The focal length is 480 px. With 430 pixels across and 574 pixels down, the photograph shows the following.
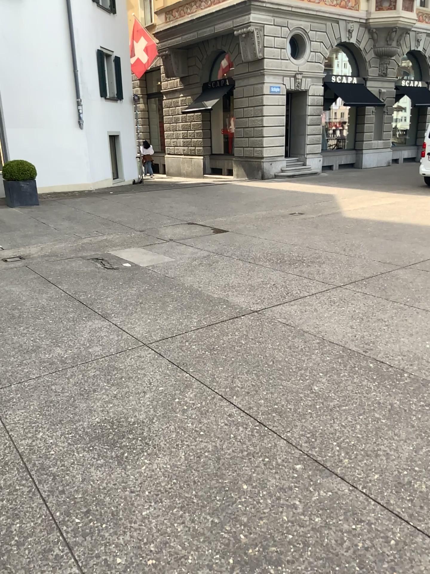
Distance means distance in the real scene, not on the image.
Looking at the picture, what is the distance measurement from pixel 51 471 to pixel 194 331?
1732 millimetres

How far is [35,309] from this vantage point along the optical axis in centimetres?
437

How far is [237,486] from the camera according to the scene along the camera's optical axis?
6.86 ft

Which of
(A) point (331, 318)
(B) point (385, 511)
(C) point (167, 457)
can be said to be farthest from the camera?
(A) point (331, 318)

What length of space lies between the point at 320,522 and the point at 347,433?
64cm

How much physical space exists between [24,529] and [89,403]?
0.92 meters

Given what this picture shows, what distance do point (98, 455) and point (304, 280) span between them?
311 centimetres

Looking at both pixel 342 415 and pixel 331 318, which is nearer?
pixel 342 415

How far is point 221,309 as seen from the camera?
4.22 meters

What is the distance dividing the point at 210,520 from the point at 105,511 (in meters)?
0.44

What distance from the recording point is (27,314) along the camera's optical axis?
4.27m

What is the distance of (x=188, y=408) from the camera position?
2717mm

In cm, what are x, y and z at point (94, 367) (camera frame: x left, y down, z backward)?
(81, 59, -323)

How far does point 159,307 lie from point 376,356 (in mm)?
1946

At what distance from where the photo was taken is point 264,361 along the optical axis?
326cm

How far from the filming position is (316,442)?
238cm

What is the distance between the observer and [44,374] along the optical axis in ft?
10.4

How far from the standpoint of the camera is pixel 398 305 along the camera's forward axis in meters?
4.19

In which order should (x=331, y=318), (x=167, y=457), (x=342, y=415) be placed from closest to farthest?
(x=167, y=457)
(x=342, y=415)
(x=331, y=318)

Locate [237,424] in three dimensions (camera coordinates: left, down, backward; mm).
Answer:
(-125, 767, -2557)

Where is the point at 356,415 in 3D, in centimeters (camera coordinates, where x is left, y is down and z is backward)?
(-77, 73, -259)

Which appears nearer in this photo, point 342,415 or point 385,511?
point 385,511
